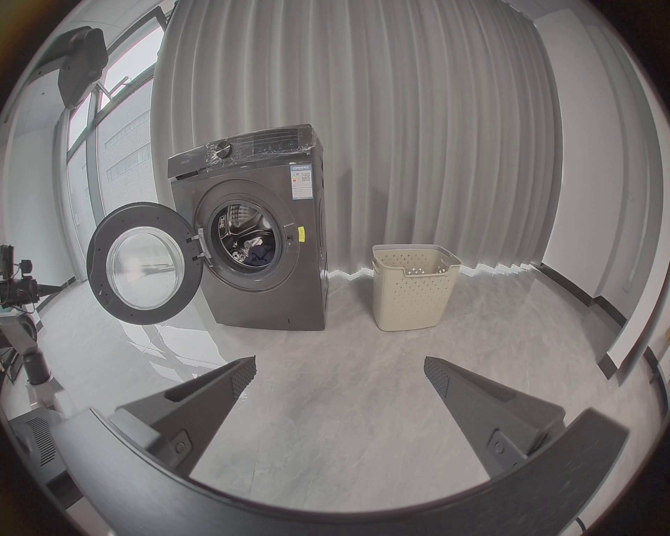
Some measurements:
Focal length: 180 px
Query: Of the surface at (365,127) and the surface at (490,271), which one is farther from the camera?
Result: the surface at (490,271)
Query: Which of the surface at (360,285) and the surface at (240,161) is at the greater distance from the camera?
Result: the surface at (360,285)
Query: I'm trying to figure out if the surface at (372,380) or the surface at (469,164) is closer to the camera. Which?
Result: the surface at (372,380)
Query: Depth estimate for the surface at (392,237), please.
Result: about 1185 mm
